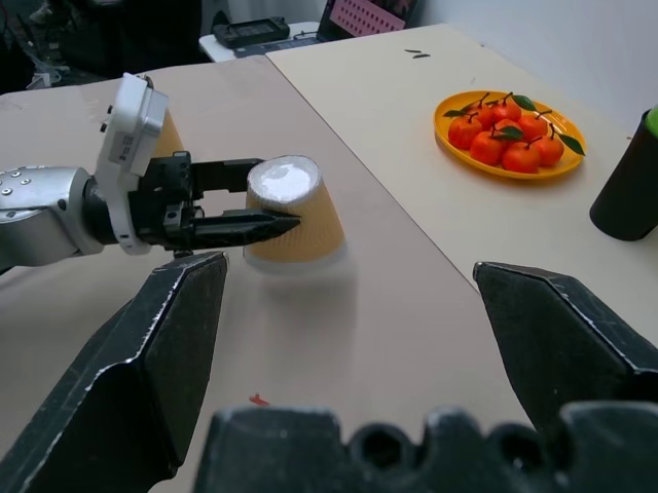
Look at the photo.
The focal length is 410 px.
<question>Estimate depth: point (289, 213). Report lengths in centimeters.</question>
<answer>31.0 cm.</answer>
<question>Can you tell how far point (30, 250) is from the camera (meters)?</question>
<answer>0.252 m.</answer>
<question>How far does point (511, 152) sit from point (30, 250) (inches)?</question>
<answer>18.6 in.</answer>
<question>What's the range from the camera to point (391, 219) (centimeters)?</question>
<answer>43.2 cm.</answer>
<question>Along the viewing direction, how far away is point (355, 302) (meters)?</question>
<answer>0.356 m.</answer>
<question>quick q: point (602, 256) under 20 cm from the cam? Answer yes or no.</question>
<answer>No.</answer>
